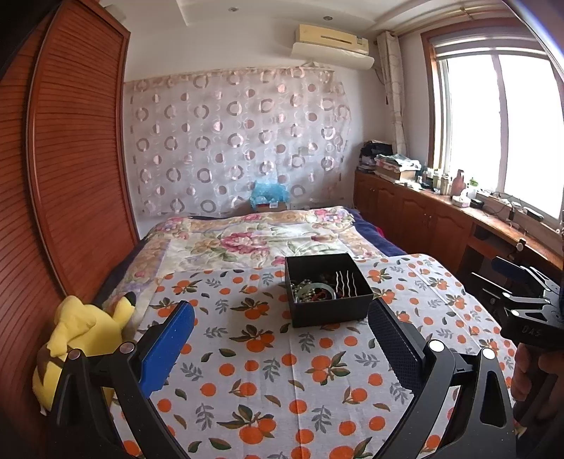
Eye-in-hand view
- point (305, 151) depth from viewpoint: 205 centimeters
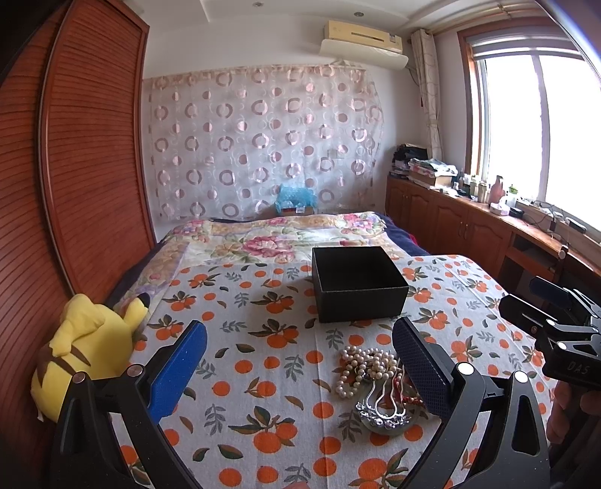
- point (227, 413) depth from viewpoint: 19 centimeters
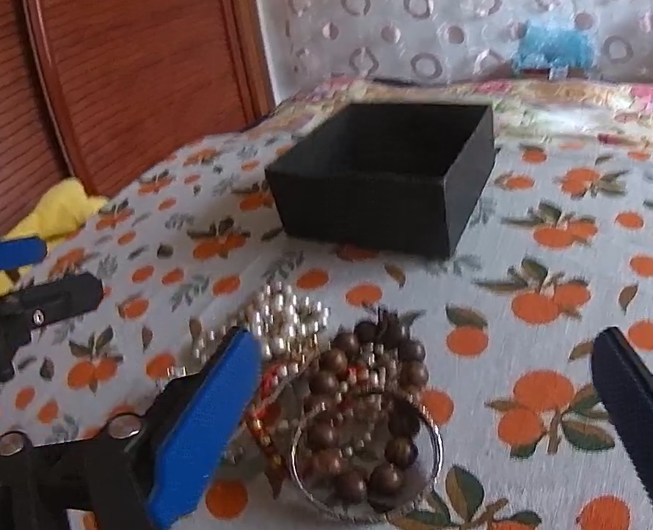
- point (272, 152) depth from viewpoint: 47 centimeters
